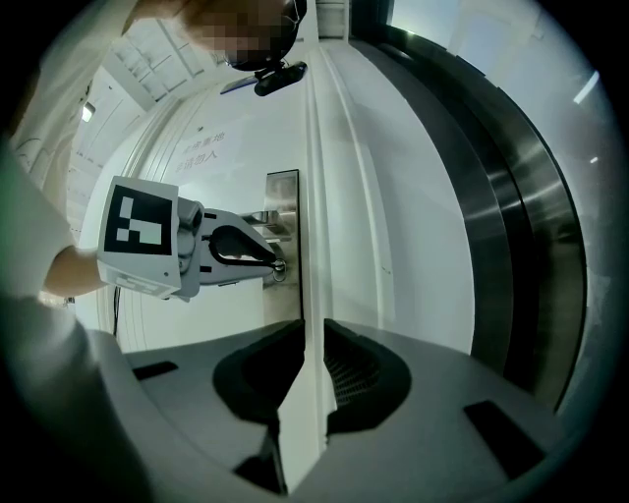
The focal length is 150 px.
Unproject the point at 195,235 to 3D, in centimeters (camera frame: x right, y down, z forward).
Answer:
(-12.7, -1.5, 13.2)

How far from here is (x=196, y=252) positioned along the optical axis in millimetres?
130

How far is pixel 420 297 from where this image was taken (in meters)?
0.20

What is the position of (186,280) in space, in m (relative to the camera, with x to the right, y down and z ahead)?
(-0.124, 0.030, 0.116)

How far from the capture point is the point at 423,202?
226 mm

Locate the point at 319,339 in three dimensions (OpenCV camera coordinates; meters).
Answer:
(0.008, 0.130, 0.195)

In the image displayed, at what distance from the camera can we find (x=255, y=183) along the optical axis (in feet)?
0.96

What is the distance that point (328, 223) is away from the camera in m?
0.22

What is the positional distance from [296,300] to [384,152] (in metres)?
0.33

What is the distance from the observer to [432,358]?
0.517 ft

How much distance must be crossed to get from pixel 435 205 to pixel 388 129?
203mm

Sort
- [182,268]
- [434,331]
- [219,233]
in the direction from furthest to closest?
[434,331] > [219,233] > [182,268]

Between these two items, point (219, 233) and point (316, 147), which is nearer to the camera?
point (219, 233)

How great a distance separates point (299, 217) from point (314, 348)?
21.7cm

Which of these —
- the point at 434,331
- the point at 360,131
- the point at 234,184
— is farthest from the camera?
the point at 234,184

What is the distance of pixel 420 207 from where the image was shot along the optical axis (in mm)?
226

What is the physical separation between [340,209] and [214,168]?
34.8 centimetres

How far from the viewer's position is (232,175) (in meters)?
0.30

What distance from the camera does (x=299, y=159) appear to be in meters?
0.29

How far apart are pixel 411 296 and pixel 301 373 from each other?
0.23 meters

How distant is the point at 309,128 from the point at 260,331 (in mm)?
421

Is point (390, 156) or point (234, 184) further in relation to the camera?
point (234, 184)
